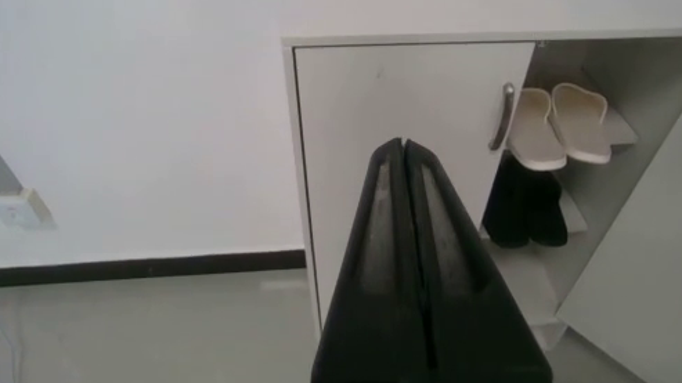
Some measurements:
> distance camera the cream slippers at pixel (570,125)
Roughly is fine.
27 in
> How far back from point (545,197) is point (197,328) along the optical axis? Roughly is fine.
10 in
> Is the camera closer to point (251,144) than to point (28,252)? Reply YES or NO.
YES
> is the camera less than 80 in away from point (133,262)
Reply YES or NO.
YES
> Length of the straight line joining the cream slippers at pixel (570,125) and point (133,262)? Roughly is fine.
41 in
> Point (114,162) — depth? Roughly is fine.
37 in
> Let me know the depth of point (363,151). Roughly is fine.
22 in
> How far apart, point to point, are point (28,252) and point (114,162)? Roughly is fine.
16 in
